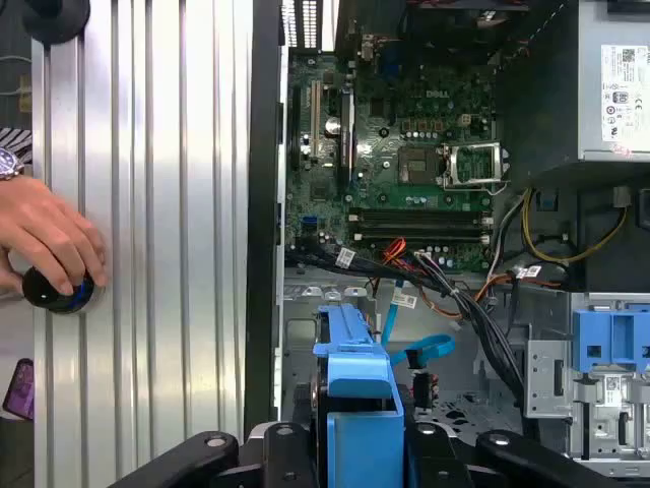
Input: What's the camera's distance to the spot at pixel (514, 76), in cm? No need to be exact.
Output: Approximately 43 cm.
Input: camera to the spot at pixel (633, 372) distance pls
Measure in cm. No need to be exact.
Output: Approximately 31 cm.
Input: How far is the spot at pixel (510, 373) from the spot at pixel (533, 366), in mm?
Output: Approximately 37 mm.
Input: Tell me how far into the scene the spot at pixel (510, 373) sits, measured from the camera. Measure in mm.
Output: Approximately 343 mm.
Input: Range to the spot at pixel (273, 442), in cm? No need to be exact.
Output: Approximately 10 cm.
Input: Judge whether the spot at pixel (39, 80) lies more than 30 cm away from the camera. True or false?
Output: True.
